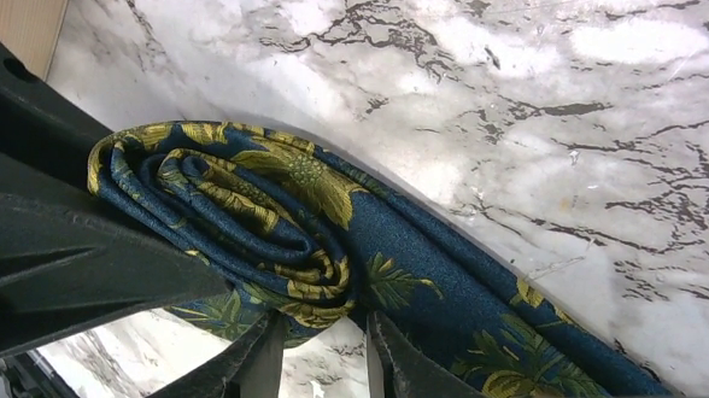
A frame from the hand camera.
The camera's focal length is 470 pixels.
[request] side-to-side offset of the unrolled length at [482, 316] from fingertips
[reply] Right: 43 mm
